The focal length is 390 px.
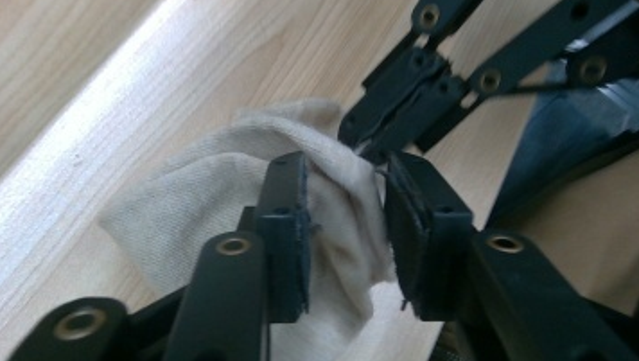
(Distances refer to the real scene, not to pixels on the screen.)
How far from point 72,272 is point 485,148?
17.7cm

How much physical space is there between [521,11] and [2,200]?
0.249 metres

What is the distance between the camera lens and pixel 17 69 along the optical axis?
14.1 cm

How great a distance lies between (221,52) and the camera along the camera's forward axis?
0.162m

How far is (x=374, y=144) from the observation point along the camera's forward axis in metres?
0.119

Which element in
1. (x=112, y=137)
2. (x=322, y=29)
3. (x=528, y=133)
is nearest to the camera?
(x=112, y=137)

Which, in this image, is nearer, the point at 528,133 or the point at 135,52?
the point at 135,52

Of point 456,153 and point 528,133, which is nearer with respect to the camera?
point 456,153

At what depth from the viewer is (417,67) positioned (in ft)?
0.349

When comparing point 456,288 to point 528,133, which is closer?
point 456,288

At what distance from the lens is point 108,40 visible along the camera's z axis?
15.2cm

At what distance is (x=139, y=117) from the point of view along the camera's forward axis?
148mm

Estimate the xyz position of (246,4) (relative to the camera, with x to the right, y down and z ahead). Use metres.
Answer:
(-0.031, -0.076, 0.171)

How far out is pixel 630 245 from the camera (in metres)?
0.193

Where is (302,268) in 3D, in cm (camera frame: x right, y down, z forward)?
(-0.3, 1.8, 7.9)

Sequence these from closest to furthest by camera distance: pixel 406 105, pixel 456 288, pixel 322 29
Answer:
pixel 456 288 < pixel 406 105 < pixel 322 29

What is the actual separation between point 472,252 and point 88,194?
0.129 metres

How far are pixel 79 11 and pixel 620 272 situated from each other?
0.270 m

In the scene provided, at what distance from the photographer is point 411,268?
8.0 centimetres

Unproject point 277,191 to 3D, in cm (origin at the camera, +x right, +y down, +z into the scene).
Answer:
(-0.9, 0.2, 8.3)

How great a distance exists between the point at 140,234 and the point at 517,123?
0.575 feet

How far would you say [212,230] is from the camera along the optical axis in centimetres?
11.3

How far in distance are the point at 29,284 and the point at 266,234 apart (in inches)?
4.02
